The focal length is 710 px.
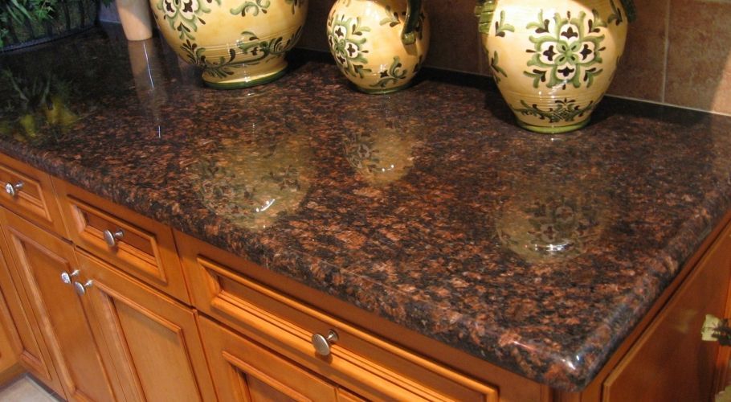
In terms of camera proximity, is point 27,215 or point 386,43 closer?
point 386,43

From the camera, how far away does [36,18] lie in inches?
67.2

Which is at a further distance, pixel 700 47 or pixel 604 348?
pixel 700 47

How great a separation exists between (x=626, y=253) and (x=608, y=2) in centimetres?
35

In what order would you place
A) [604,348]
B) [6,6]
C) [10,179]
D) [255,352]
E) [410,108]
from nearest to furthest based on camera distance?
[604,348]
[255,352]
[410,108]
[10,179]
[6,6]

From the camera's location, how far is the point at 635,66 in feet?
3.35

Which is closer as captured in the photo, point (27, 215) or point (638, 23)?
point (638, 23)

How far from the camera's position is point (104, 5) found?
186 cm

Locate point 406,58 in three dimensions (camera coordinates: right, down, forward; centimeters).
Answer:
(7, -22, 111)

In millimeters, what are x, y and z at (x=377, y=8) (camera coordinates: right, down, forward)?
(19, -291, 1070)

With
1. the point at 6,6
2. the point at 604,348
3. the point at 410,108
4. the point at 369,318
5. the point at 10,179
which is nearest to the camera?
the point at 604,348

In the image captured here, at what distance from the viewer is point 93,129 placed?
1.16 metres

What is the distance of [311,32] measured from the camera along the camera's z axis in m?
1.45

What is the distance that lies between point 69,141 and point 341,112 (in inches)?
17.0

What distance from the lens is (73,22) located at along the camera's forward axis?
183 cm

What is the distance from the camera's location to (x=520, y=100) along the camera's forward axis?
3.06ft

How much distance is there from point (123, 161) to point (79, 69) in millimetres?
609

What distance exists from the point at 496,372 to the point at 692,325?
0.35 metres

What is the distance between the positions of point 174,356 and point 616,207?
28.5 inches

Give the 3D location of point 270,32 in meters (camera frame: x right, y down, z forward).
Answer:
(-0.16, -0.29, 1.22)

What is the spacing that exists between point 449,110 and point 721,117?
38 centimetres

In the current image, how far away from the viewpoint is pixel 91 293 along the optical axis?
1.25 meters

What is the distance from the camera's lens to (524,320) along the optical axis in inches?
23.9
